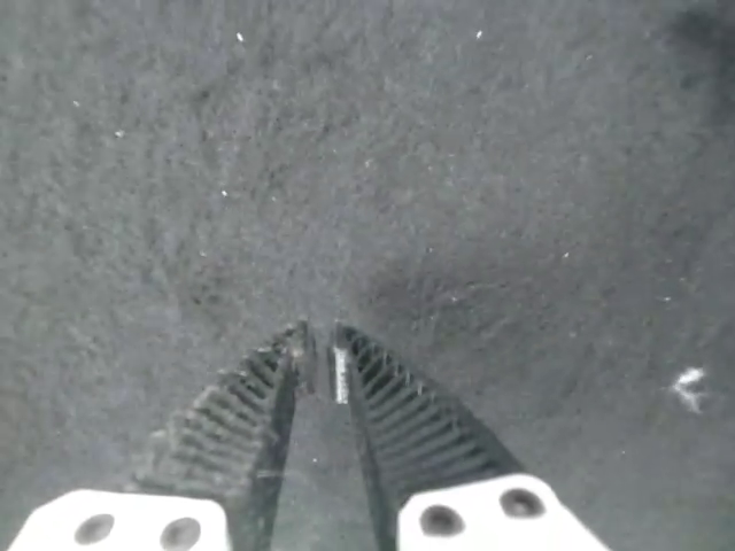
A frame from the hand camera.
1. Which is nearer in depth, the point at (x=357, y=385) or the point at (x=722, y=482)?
The point at (x=357, y=385), by the look of it.
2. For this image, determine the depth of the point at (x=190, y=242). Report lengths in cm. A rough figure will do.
The camera is 14 cm from the point at (x=190, y=242).
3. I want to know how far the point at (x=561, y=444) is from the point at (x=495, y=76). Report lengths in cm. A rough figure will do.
Estimated: 11 cm.
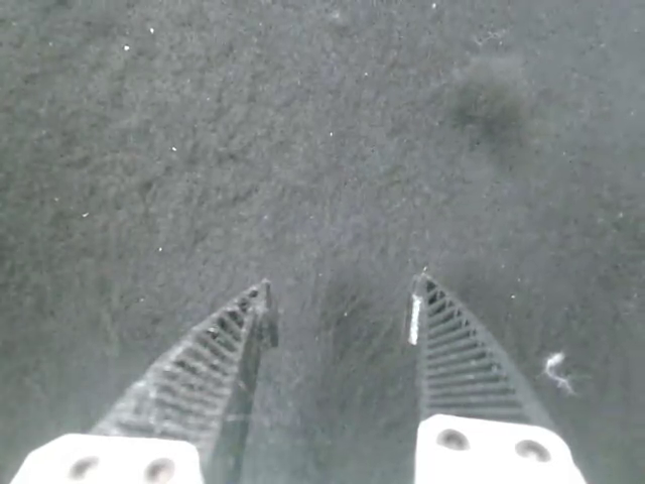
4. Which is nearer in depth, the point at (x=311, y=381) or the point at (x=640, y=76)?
The point at (x=311, y=381), by the look of it.
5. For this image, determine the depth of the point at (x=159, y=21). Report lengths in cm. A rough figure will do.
The camera is 18 cm from the point at (x=159, y=21).
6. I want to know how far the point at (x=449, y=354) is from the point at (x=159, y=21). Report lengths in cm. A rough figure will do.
Estimated: 16 cm.
